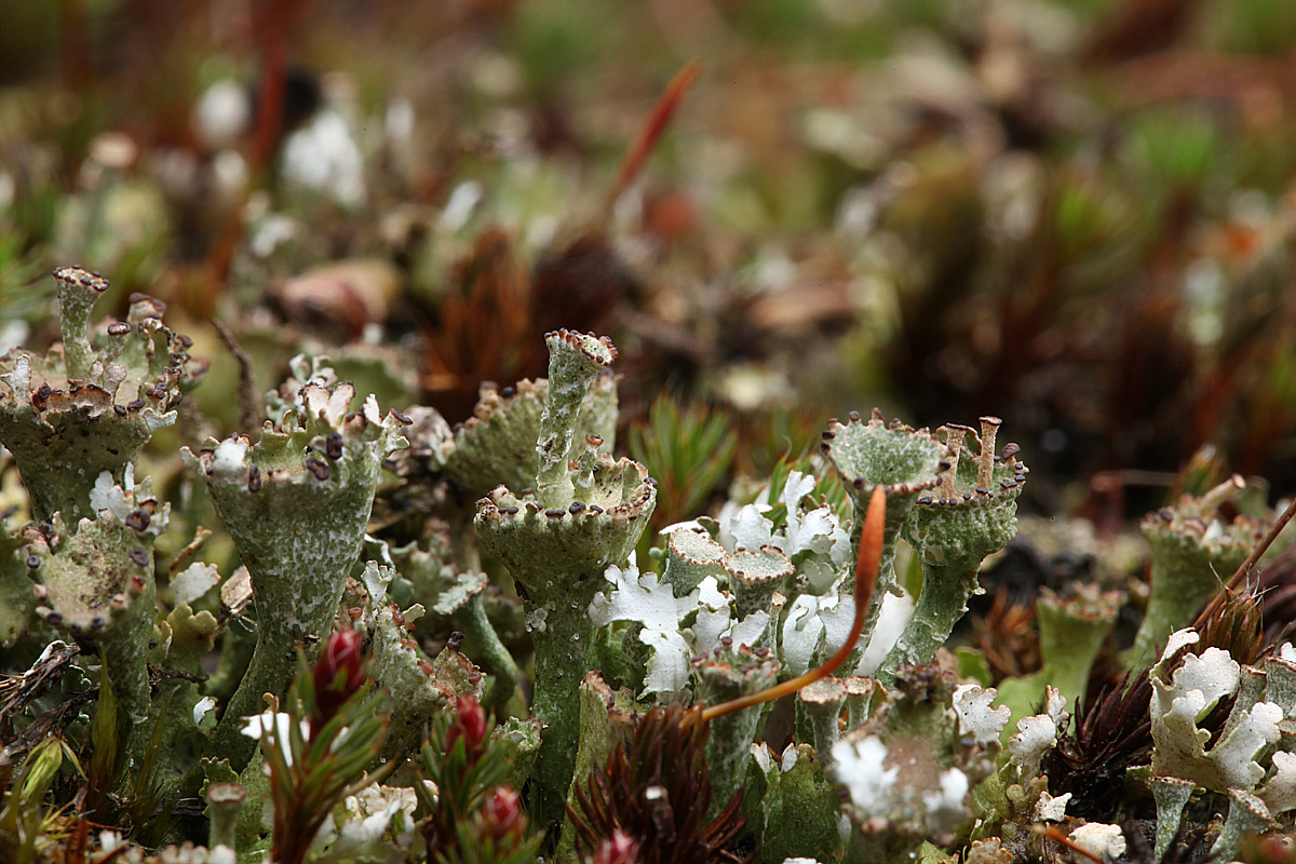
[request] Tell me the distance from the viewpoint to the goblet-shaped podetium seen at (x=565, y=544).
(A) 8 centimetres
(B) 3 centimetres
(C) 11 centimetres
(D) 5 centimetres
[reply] A
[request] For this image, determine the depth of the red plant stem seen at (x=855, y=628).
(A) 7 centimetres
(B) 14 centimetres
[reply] A
